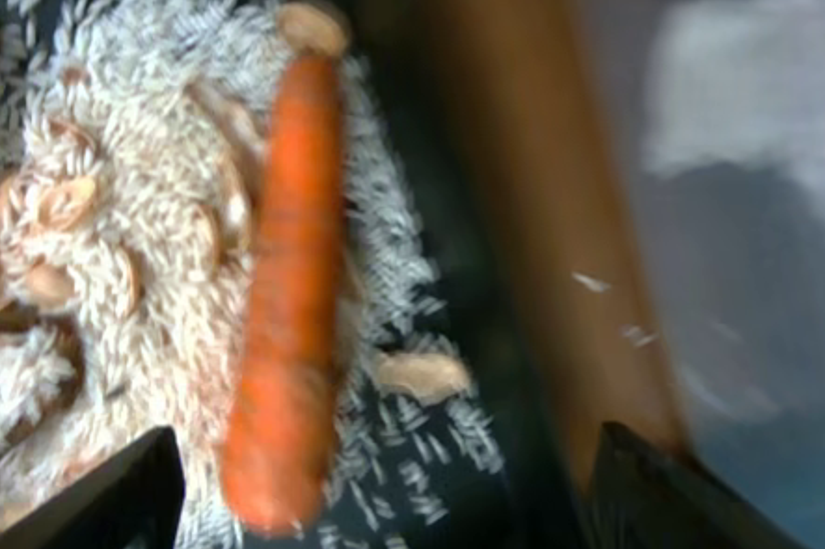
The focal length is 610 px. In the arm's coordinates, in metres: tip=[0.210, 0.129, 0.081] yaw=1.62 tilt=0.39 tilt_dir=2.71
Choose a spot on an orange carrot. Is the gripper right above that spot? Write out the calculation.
Orange carrot: at (282, 440)
Where the gripper would land: (340, 341)
Offset right in the image ≈ -0.015 m
Offset up in the image ≈ -0.022 m
Image right, in the arm's axes = (cos(yaw), sin(yaw)) = (cos(1.62), sin(1.62)) = (-0.049, 0.999)
Image up, in the arm's axes = (-sin(yaw), cos(yaw)) = (-0.999, -0.049)
Move = offset right * image right + offset up * image up = -0.015 * (-0.049, 0.999) + (-0.022) * (-0.999, -0.049) = (0.023, -0.014) m
Target = tip + move = (0.210, 0.129) + (0.023, -0.014) = (0.233, 0.115) m
Length of the move = sqrt(0.023^2 + (-0.014)^2) = 0.027 m
Lined up (within 0.02 m)? 0.027 >= 0.02, so no
